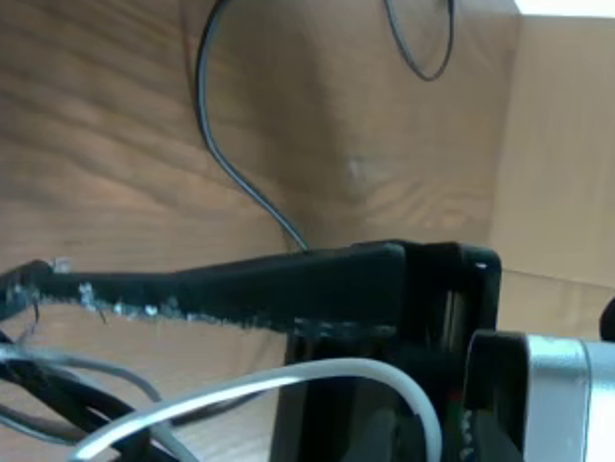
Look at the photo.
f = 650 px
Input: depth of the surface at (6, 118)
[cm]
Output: 26.6 cm
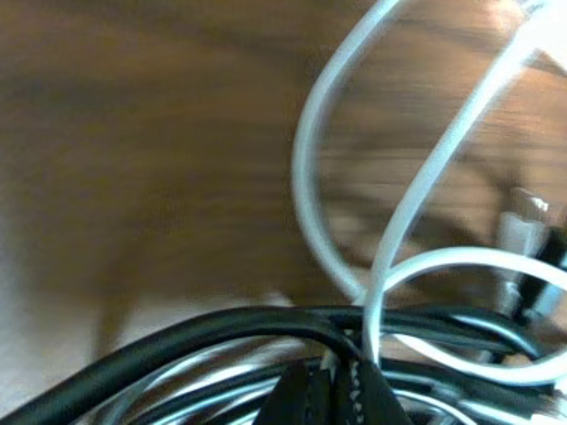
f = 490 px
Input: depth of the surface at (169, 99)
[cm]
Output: 10.2 cm
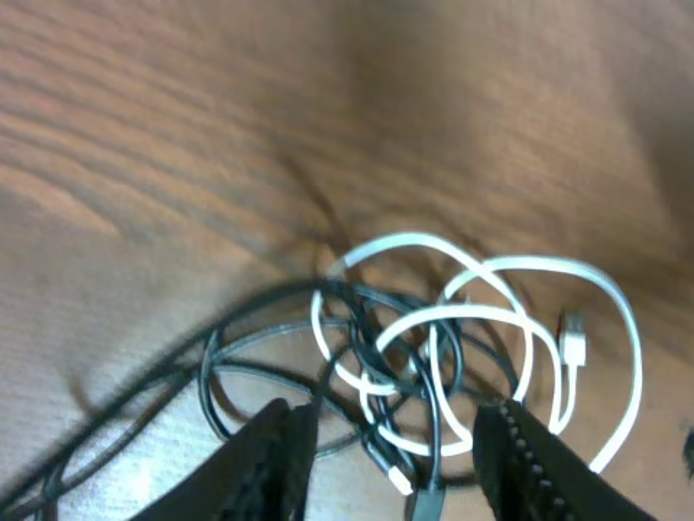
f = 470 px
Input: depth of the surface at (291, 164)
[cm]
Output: 22.1 cm
